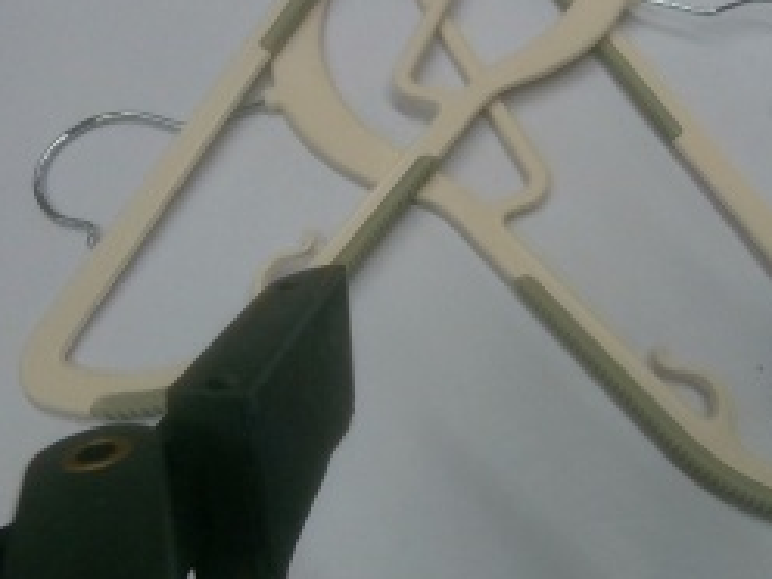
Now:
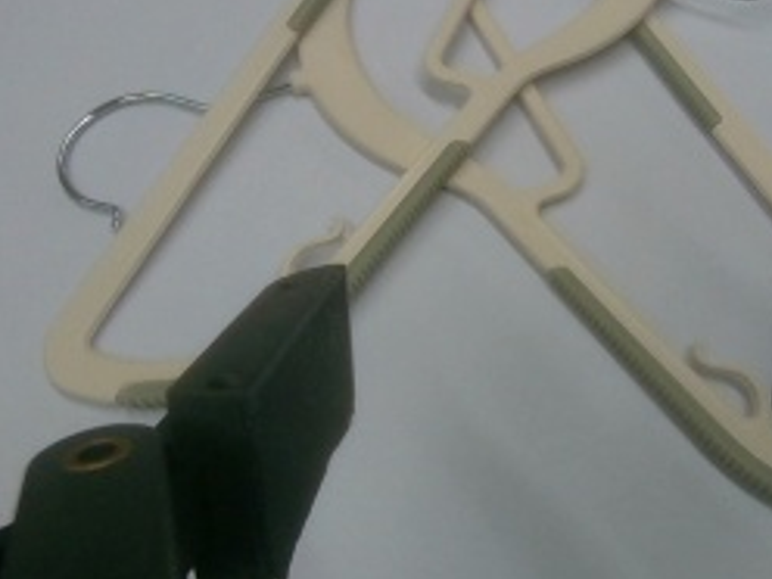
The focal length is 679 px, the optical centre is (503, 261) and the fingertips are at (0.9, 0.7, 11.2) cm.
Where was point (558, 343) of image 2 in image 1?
[525, 350]
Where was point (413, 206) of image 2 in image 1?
[382, 219]
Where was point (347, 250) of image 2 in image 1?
[318, 262]
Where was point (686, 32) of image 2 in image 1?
[648, 47]
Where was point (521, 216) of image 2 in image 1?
[488, 227]
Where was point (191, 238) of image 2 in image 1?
[165, 253]
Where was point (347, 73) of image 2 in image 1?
[319, 90]
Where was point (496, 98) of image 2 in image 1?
[464, 112]
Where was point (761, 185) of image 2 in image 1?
[721, 194]
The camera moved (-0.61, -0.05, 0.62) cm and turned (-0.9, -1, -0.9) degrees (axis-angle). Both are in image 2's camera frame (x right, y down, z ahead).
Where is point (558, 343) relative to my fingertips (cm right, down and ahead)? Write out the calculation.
In image 1: (525, 350)
Lens distortion: small
Without the rotation = (525, 350) rotated by (0.9, 1, 0.9) degrees = (536, 340)
Parallax in x = 536 - 558 = -22 px
Pixels from centre = 536 - 503 = 33 px
Depth = (focal length · move right - pixels from centre · move ahead) / parallax = (679 · (-0.61) - 33 · 0.62) / (-22) = (-414.19 - 20.46) / (-22) = -434.65 / (-22) = 19.8 cm
Right of the camera = (x - centre x) · depth / focal length = (558 - 503) · 19.8 / 679 = 1.6 cm
Down from the camera = (y - centre y) · depth / focal length = (343 - 261) · 19.8 / 679 = 2.4 cm
Offset = (right, down, depth) - fingertips = (1.6, 2.4, 19.8) - (0.9, 0.7, 11.2) = (0.7, 1.7, 8.6) cm
Between the fingers? no
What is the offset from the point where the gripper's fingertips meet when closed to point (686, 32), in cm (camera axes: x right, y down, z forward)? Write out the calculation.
In image 1: (648, 47)
Lens distortion: small
Without the rotation = (648, 47) rotated by (0.9, 1, 0.9) degrees = (665, 37)
Parallax in x = 665 - 686 = -21 px
Pixels from centre = 665 - 503 = 162 px
Depth = (focal length · move right - pixels from centre · move ahead) / parallax = (679 · (-0.61) - 162 · 0.62) / (-21) = (-414.19 - 100.44) / (-21) = -514.63 / (-21) = 24.5 cm
Right of the camera = (x - centre x) · depth / focal length = (686 - 503) · 24.5 / 679 = 6.6 cm
Down from the camera = (y - centre y) · depth / focal length = (32 - 261) · 24.5 / 679 = -8.3 cm
Offset = (right, down, depth) - fingertips = (6.6, -8.3, 24.5) - (0.9, 0.7, 11.2) = (5.7, -9.0, 13.3) cm
Between the fingers? no
